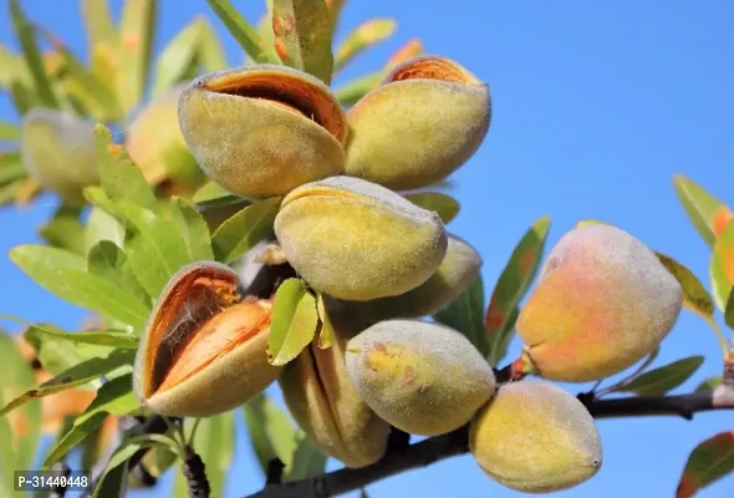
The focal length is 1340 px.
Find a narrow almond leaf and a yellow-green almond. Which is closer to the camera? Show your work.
Narrow almond leaf: at (77, 283), depth: about 34.4 cm
Yellow-green almond: at (358, 239), depth: about 29.3 cm
Compare the depths: 29.3 < 34.4
Closer: yellow-green almond
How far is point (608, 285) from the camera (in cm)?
30.3
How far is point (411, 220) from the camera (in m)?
0.292
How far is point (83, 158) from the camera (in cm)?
43.9
